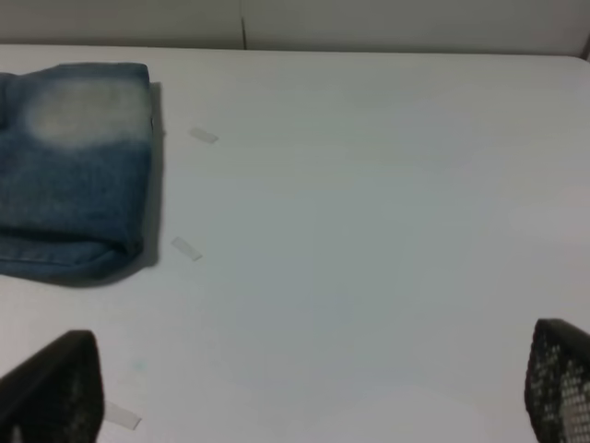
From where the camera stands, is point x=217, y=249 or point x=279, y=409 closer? point x=279, y=409
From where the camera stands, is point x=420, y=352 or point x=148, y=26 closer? point x=420, y=352
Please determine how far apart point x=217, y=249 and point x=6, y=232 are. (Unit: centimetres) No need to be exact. 17 cm
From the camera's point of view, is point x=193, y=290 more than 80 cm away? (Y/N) N
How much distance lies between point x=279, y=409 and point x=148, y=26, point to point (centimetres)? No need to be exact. 49 cm
